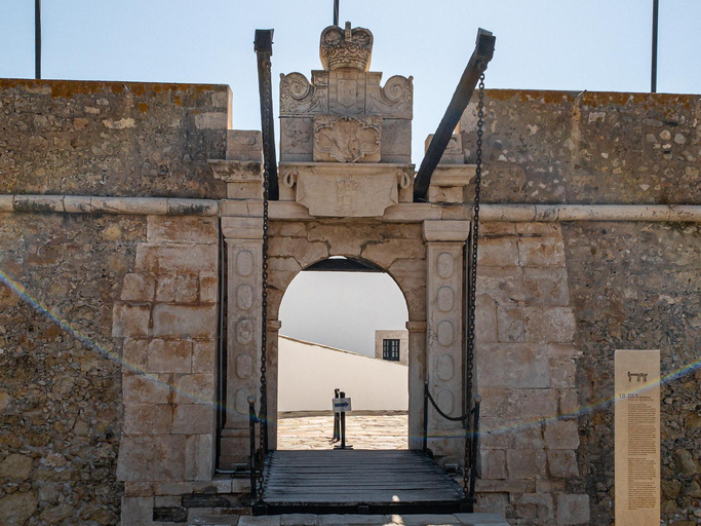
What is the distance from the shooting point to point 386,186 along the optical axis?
19.7ft

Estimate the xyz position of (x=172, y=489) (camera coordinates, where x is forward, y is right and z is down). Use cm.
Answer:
(566, -134, 171)

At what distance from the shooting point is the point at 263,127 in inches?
202

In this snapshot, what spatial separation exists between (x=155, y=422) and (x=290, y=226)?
189 centimetres

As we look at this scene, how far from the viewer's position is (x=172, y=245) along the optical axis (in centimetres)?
595

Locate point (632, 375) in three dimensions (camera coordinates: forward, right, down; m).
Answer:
(5.67, 2.13, 0.85)

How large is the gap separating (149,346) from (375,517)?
7.48 feet

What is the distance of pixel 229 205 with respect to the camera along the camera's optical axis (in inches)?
236

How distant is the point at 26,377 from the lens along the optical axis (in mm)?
5808

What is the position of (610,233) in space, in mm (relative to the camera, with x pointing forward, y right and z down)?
(6202, 2145, -242)

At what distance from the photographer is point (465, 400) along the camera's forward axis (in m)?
6.11

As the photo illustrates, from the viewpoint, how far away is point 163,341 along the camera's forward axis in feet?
19.1

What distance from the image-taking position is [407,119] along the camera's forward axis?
6112 millimetres

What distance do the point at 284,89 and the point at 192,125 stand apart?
806 mm

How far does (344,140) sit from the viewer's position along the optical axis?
592 centimetres

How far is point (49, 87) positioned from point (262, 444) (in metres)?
3.40

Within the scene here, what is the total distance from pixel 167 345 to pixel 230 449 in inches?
37.6

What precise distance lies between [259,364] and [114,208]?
168 cm
